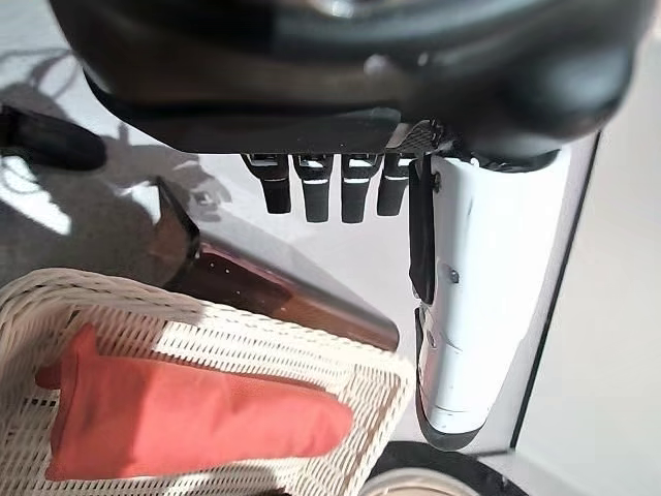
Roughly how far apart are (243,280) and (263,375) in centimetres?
9.8

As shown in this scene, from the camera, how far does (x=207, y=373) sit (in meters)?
0.270

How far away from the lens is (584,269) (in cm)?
133.7

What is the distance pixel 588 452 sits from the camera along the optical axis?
3.977ft

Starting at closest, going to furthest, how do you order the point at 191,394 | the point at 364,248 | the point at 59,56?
the point at 191,394, the point at 59,56, the point at 364,248

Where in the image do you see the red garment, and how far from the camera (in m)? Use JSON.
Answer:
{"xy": [197, 414], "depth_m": 0.244}

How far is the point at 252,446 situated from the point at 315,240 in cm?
49.7

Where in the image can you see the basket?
[341, 362]

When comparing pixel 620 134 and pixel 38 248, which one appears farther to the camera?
pixel 620 134

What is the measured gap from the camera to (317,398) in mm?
327

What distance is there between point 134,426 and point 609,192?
1.639 m

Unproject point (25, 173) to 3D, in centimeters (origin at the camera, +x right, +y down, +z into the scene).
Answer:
(-43.4, -9.4, 46.2)

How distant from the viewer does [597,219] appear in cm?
132.2

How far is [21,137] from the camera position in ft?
1.446

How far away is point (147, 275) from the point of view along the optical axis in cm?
55.9

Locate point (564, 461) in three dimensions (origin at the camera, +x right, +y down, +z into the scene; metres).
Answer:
(0.856, 0.835, 1.259)

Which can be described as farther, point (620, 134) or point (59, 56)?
point (620, 134)

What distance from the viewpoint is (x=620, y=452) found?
1143 millimetres
